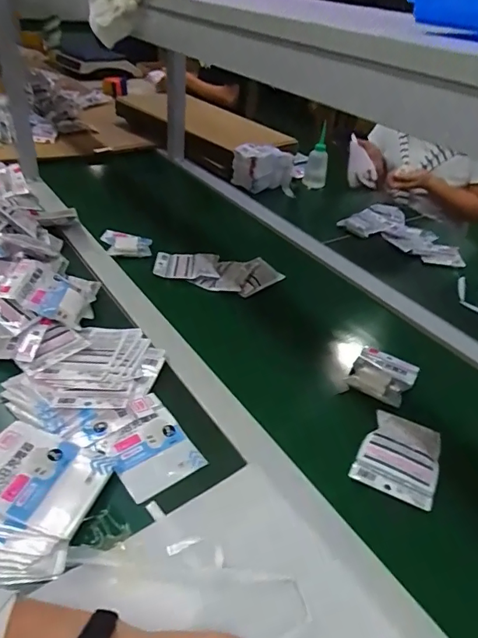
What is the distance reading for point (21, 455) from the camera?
529 millimetres

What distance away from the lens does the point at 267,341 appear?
105.5 cm

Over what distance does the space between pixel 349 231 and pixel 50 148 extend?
0.92 metres

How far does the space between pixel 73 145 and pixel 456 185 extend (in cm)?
117.2

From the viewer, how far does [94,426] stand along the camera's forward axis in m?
0.58

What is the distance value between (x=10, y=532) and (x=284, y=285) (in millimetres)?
629

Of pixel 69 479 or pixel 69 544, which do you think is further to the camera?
pixel 69 479

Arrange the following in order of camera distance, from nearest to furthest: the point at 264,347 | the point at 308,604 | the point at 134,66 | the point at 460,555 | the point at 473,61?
the point at 473,61 → the point at 308,604 → the point at 460,555 → the point at 264,347 → the point at 134,66

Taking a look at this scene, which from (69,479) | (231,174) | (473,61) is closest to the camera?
(473,61)

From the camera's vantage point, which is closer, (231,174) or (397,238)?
(397,238)

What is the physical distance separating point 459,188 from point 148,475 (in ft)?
3.95

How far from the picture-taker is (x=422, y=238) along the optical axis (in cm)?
108.3

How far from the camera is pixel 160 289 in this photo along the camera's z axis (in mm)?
901

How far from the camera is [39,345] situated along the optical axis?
2.300ft

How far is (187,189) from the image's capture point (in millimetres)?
1478

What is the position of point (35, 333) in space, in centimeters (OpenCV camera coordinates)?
(-30.7, 2.2, 69.5)

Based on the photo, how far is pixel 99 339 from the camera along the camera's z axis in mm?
719

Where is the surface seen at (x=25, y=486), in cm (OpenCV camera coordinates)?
(-23.3, 18.2, 50.3)

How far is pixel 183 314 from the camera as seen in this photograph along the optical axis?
95.3 centimetres

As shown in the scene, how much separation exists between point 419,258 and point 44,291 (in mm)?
814

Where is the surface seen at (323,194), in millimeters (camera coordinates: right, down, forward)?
(251, -371, 1374)

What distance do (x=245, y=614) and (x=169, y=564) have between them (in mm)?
85
